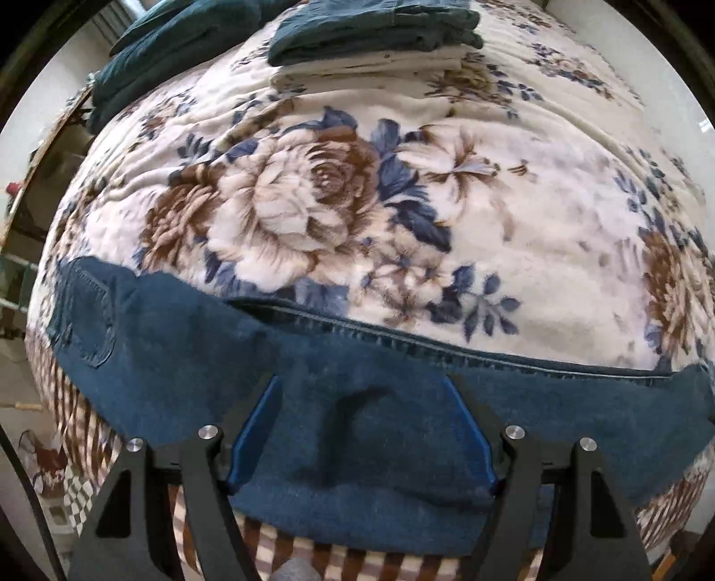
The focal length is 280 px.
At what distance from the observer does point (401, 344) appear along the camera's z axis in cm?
16.7

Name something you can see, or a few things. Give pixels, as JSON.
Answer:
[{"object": "cream blanket", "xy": [514, 214]}]

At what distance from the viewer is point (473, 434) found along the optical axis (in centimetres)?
7.5

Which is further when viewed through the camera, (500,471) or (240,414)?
(240,414)

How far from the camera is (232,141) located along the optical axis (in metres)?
0.269

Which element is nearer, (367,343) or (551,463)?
(551,463)

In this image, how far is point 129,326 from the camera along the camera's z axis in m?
0.178

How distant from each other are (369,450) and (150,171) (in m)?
0.445

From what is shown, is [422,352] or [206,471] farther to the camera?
[422,352]

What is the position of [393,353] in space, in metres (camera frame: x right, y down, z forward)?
(0.022, 0.032, 0.167)

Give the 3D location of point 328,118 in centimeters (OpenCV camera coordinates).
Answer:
(-3.0, -19.4, 25.0)

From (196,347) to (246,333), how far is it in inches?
1.62

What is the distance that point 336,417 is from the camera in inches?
5.94

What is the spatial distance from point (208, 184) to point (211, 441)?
0.932 feet

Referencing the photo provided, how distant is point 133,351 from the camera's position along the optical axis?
17.1cm

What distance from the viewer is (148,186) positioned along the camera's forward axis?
0.949ft

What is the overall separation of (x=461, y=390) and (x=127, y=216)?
0.440 m

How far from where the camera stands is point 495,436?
2.69 inches
